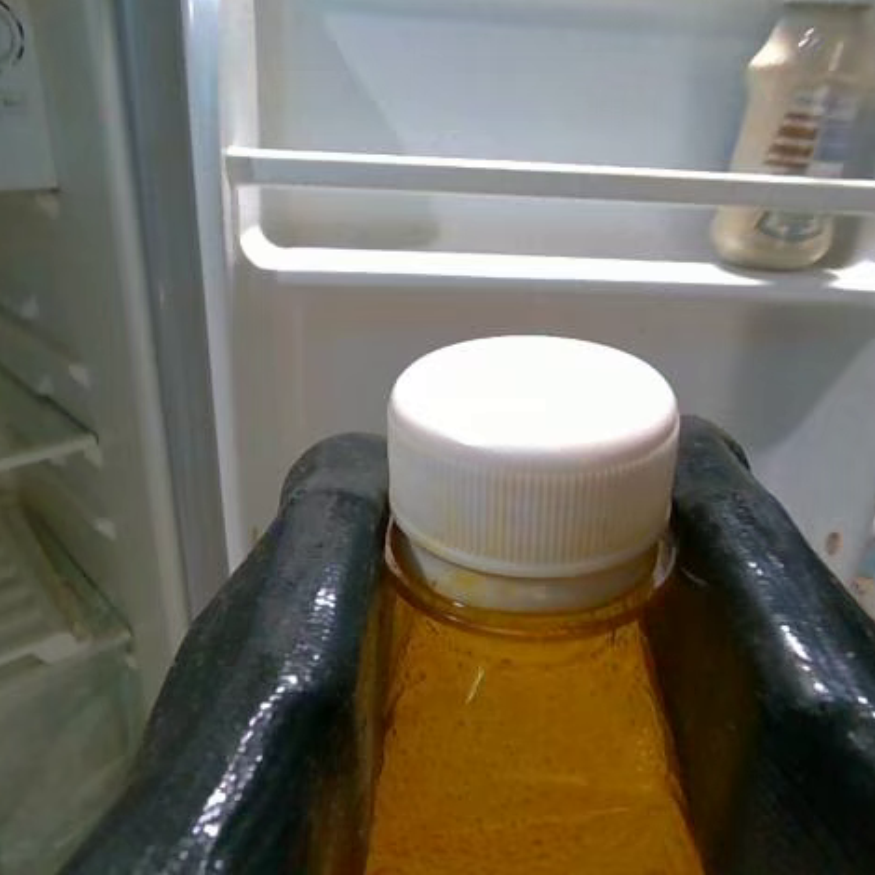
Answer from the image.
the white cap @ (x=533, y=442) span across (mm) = 26
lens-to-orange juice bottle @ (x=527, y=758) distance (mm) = 74
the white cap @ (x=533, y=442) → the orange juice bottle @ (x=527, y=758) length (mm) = 34
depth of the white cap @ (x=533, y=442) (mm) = 62
